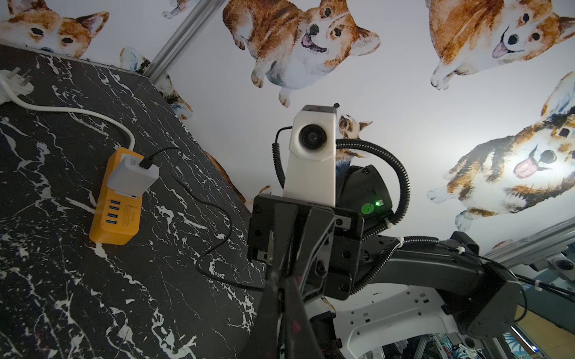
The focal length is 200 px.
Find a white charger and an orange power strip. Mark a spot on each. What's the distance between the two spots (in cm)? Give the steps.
White charger: at (130, 178), depth ≈ 30.6 cm
Orange power strip: at (114, 228), depth ≈ 28.3 cm
Gap across the image ≈ 6.6 cm
Depth gap = 30.6 − 28.3 = 2.3 cm
Distance = √(gap across the image² + depth gap²) = √(6.6² + 2.3²) = 7.0 cm
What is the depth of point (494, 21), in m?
0.473
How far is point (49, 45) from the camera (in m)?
0.402
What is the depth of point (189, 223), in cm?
43.5
